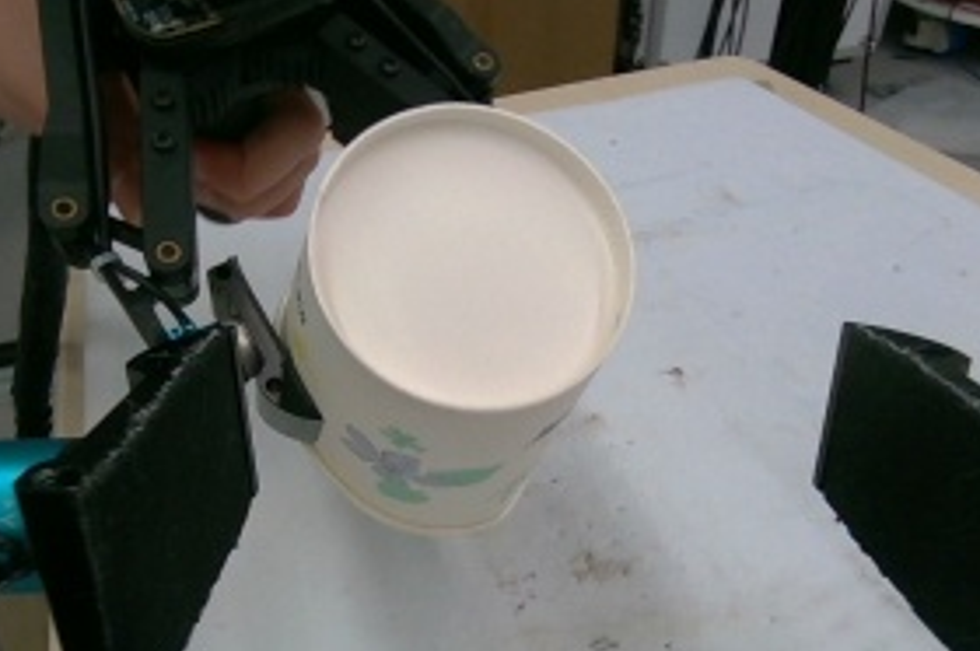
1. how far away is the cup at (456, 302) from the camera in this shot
14 centimeters
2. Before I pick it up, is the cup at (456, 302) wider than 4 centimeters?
Yes
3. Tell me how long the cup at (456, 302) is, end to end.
9 centimeters
